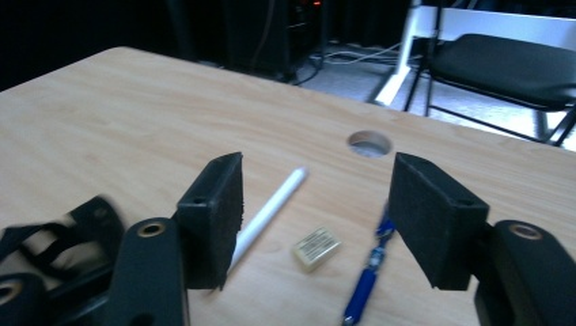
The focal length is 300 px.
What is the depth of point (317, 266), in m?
0.227
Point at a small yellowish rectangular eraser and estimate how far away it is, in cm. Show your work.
Location: (315, 247)
Edges: (299, 261), (331, 234)
Span in the image = sqrt((331 - 299)^2 + (261 - 234)^2) = 42 px
Real span ≈ 3.4 cm
Depth = focal length * real span / span in the image = 300 * 3.4 / 42 = 24.3 cm
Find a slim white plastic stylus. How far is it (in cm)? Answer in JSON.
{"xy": [268, 212], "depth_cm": 25.7}
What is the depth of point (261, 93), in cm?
43.6
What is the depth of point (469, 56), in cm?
92.9
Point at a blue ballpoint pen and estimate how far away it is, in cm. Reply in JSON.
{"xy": [370, 276], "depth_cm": 21.1}
